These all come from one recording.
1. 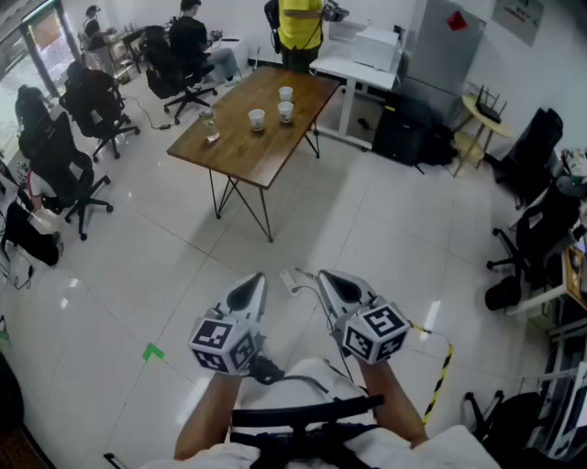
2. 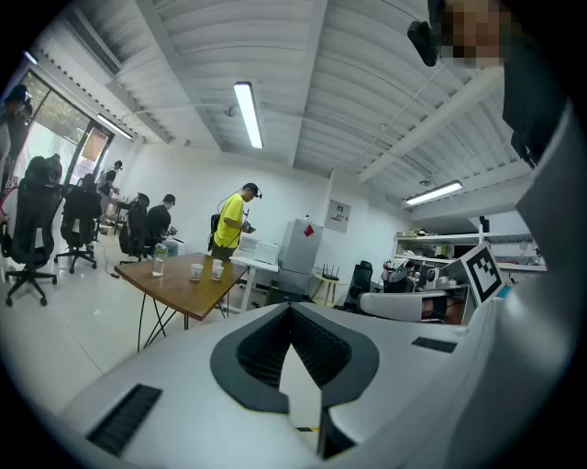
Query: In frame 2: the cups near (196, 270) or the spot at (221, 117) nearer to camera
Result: the cups near (196, 270)
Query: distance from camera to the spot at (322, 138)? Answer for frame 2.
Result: 214 cm
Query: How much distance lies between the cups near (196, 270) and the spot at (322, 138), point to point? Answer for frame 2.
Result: 261 cm
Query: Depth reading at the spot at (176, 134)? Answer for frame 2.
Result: 253 cm
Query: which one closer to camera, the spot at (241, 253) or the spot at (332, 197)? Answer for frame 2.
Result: the spot at (241, 253)
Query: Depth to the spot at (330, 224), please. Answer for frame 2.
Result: 279 cm
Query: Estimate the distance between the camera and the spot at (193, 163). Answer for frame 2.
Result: 279 cm
